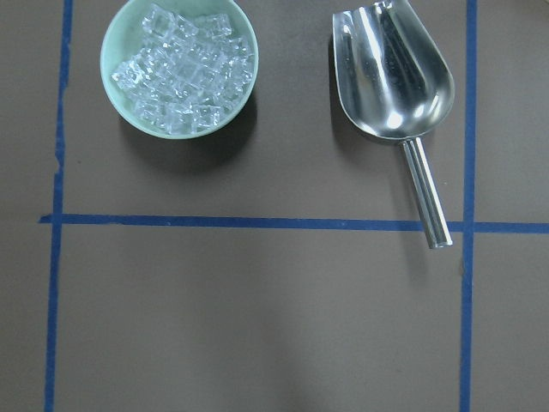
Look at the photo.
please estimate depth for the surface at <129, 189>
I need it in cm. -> 39.1
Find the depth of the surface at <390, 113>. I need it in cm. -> 35.8
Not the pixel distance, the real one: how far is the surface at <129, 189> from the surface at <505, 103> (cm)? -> 37.3
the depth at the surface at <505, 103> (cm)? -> 37.9
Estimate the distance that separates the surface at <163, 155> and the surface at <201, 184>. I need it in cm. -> 4.7
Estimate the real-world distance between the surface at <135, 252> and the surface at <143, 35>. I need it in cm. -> 20.3
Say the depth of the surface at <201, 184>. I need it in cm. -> 38.9
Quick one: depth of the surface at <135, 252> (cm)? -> 38.9
